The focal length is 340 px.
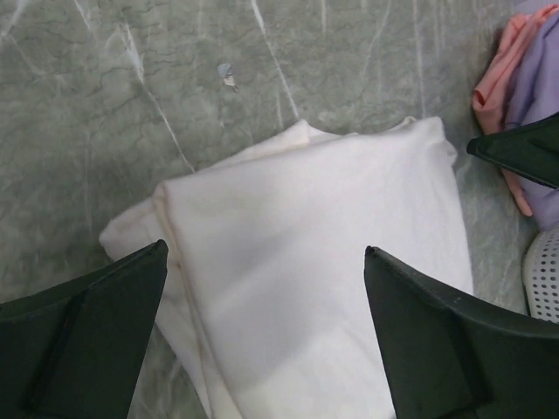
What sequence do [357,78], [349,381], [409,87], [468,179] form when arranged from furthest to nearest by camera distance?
[468,179], [409,87], [357,78], [349,381]

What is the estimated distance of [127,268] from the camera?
112 mm

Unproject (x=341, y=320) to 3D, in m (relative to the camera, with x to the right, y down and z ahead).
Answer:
(0.045, 0.077, 0.242)

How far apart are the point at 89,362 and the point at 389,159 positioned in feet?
0.835

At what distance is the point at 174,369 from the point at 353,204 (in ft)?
0.535

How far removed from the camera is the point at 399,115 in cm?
34.2

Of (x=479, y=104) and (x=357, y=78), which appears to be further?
(x=479, y=104)

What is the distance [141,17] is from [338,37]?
6.63 inches

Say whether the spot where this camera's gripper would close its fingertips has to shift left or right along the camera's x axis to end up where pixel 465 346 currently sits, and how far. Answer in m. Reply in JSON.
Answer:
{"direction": "right", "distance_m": 0.044}

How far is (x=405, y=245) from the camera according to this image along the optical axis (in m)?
0.294

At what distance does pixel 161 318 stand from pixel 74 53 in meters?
0.146

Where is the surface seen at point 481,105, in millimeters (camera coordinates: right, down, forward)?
(266, -140, 443)

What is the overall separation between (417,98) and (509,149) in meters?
0.125

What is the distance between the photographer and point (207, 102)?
214 millimetres

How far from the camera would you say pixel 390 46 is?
0.340 meters

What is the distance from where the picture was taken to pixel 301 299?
226 mm

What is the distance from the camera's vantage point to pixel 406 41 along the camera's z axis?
358 mm

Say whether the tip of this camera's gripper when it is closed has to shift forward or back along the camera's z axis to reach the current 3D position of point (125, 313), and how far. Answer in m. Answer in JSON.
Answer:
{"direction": "back", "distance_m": 0.039}

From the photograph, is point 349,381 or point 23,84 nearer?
point 23,84

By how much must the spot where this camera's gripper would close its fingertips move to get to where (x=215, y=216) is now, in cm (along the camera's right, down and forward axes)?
(-3.0, -1.5, 4.8)

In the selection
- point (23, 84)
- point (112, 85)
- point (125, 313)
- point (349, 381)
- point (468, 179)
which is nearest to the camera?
point (125, 313)

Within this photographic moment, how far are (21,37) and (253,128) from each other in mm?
131

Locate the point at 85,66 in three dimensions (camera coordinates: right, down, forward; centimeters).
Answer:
(-9.9, -7.4, 17.4)

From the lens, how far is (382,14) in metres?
0.334

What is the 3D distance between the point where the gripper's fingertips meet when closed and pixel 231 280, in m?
0.059

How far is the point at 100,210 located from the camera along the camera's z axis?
0.174m
